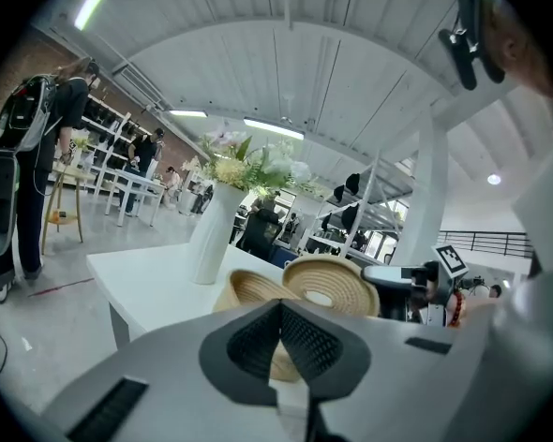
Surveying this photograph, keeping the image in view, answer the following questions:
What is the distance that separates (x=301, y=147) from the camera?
326.9cm

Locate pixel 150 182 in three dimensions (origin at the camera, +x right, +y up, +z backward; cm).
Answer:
(-219.2, 70.8, -195.7)

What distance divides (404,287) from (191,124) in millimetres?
5627

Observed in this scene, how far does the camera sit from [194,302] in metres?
0.23

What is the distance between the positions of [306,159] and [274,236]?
2.75m

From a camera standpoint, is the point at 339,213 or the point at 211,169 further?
the point at 339,213

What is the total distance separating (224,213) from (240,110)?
3494 millimetres

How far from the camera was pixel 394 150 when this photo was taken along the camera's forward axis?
5.513 ft

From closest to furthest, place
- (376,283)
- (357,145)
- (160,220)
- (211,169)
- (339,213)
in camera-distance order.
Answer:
(376,283)
(211,169)
(339,213)
(357,145)
(160,220)

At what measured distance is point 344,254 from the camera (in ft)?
3.59

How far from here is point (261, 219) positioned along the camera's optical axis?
2.06m

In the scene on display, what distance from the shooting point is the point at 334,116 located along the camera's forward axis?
6.400ft

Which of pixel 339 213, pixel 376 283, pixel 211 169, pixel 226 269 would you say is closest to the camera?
pixel 376 283

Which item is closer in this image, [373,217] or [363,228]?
[373,217]

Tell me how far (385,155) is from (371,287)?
2.67 meters

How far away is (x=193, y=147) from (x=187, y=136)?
1.735 ft

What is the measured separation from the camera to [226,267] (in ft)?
1.50

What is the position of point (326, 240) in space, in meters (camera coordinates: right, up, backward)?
(0.617, -0.234, -1.670)

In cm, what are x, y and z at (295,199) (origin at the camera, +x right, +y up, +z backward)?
(58.2, 64.4, -425.1)

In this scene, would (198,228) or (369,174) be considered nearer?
(198,228)

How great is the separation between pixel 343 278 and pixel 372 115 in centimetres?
247.5

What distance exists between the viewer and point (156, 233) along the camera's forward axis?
203.1 cm

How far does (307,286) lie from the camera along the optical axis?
0.26 meters
